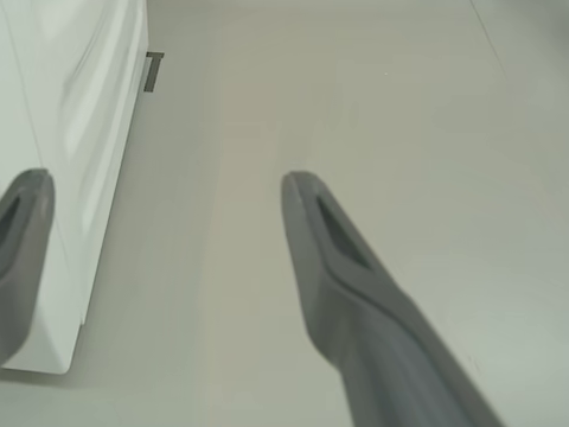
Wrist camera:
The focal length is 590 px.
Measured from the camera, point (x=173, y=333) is 49.7 centimeters away.
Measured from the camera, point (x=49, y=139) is 33.8 centimeters away.
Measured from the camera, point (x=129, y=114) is 65.4 centimeters away.
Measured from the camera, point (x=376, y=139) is 70.5 centimeters away.
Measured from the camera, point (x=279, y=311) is 52.8 centimeters away.
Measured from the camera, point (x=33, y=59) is 30.2 centimeters away.
